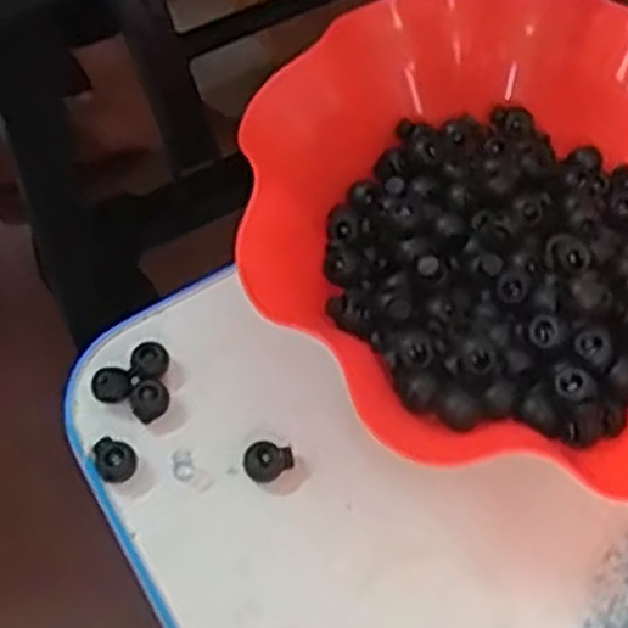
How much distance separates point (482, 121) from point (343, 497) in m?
0.187

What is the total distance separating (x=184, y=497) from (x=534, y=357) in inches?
5.65

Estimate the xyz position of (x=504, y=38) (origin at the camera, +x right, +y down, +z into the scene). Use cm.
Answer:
(8.7, -12.6, 43.7)

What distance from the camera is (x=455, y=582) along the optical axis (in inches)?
14.69

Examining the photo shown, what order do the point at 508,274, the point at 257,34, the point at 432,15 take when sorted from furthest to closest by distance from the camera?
the point at 257,34 > the point at 432,15 > the point at 508,274

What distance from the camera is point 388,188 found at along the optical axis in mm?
428

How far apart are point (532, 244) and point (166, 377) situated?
0.161 m

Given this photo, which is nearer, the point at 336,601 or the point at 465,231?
the point at 336,601

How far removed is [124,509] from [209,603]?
0.156 ft

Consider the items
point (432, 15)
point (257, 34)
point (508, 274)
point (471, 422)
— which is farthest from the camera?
point (257, 34)

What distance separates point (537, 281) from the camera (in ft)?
1.253

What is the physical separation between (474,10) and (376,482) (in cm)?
21.4

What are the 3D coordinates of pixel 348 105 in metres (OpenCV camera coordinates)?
(0.016, -0.094, 0.430)

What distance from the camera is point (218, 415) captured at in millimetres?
390

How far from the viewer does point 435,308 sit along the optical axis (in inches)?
14.94

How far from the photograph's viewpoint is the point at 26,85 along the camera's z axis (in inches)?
39.64

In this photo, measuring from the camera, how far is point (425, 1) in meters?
0.428

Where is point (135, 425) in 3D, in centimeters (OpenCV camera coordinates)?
(-7.1, 4.4, 38.9)

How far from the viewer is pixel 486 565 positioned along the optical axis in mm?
377

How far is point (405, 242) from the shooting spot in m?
0.397

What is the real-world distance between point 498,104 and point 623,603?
0.719ft

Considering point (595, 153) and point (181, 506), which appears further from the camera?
point (595, 153)
